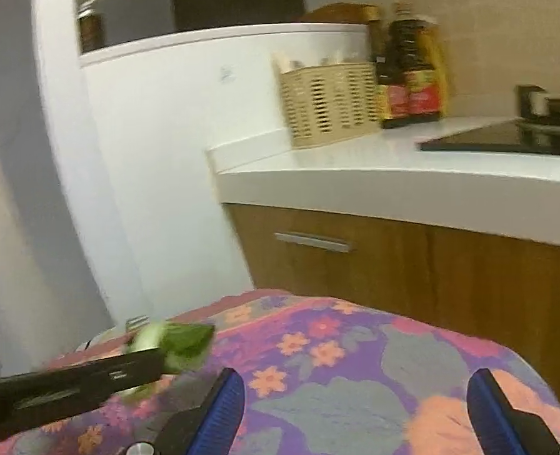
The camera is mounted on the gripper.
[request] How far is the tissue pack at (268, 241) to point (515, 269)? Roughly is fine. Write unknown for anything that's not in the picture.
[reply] unknown
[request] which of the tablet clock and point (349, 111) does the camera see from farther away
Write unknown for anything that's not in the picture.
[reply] unknown
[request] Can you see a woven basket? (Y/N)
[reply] Y
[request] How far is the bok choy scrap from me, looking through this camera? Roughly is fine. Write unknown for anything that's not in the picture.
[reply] 23 centimetres
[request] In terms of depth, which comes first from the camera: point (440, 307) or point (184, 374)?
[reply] point (184, 374)
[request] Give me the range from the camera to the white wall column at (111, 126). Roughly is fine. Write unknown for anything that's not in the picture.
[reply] 54 centimetres
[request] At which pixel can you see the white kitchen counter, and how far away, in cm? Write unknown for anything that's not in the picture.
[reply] (486, 182), 26 centimetres
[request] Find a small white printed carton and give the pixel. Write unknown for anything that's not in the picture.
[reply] unknown
